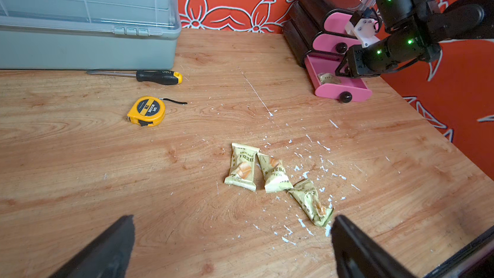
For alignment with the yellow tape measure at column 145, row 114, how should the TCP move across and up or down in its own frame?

Left 155 millimetres; down 81 millimetres.

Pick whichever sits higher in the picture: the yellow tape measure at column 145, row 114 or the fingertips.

The yellow tape measure at column 145, row 114.

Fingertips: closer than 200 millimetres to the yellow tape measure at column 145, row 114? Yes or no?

No.

